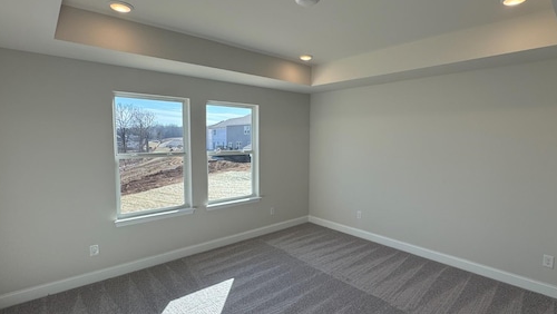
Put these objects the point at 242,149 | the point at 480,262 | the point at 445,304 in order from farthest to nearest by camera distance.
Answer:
the point at 242,149 > the point at 480,262 > the point at 445,304

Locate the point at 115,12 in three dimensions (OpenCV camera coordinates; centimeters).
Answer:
(-135, -121, 256)

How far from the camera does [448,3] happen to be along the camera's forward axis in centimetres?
219

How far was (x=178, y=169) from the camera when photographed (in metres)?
3.81

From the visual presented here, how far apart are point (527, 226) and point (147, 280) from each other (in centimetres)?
399

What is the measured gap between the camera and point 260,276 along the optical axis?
10.6 feet

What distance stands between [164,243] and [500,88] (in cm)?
418

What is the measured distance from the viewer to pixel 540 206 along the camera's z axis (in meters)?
2.73

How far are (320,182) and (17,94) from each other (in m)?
3.91

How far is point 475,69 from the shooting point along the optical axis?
10.1ft

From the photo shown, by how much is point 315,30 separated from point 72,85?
2415mm

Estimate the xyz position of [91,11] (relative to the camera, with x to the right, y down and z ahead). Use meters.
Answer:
(-1.53, -1.20, 2.54)

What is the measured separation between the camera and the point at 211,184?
13.4 ft

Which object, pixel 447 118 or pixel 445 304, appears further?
pixel 447 118

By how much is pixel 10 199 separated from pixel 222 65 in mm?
2302

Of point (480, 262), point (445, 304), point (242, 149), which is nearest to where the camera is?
point (445, 304)

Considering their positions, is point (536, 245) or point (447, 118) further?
point (447, 118)

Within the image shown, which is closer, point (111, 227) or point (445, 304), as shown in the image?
point (445, 304)

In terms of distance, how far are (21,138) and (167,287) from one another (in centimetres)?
191

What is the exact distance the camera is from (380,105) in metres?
4.07

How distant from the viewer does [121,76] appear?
326 cm

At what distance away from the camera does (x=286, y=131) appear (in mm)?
4803

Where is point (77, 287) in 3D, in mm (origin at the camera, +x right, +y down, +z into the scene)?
(-1985, 1304, 3038)
